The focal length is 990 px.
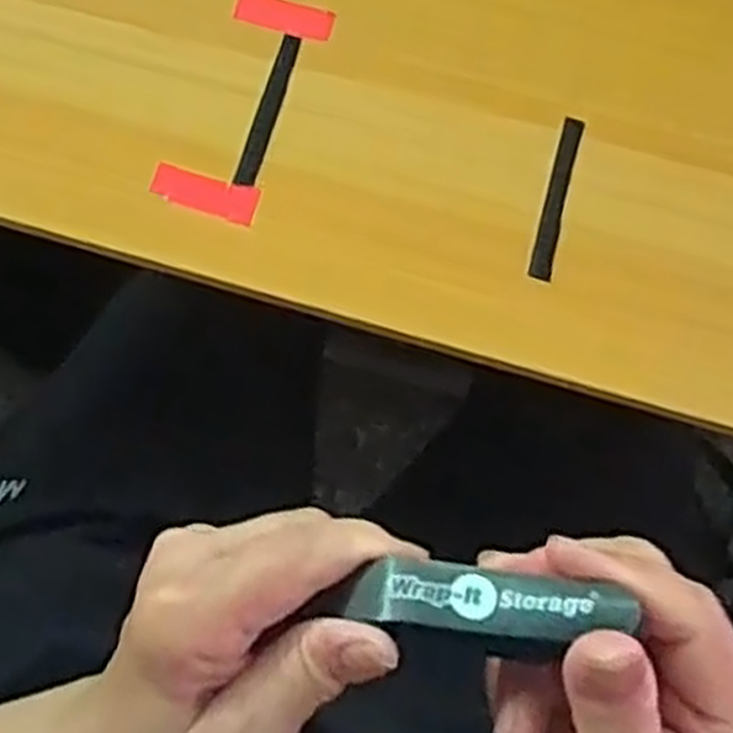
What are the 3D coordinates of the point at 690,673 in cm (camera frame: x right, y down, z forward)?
(8.6, 8.0, 30.8)

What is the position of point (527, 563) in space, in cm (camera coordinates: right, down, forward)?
(4.5, 5.4, 31.6)

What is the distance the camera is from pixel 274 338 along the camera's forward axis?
0.56 m

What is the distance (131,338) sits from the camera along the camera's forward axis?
560 mm

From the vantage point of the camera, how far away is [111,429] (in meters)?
0.53

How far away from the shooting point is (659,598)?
0.30 m

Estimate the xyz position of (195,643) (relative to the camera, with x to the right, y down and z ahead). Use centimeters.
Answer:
(-5.1, 7.6, 29.6)

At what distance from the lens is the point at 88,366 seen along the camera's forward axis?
0.56m

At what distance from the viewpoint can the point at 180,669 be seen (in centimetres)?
29.7

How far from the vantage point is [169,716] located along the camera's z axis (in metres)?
0.30

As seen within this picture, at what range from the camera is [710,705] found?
0.31m

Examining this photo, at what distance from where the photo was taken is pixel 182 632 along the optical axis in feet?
0.96
